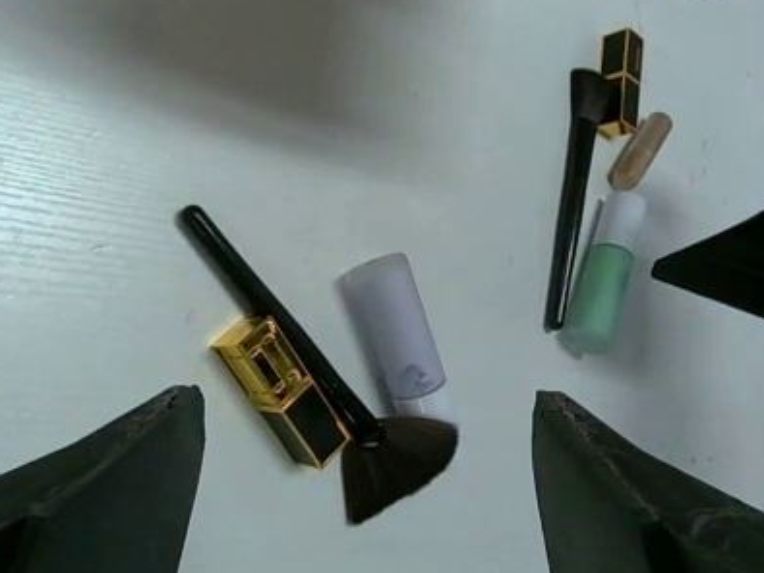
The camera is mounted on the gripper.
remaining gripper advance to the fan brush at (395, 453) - 4.4 inches
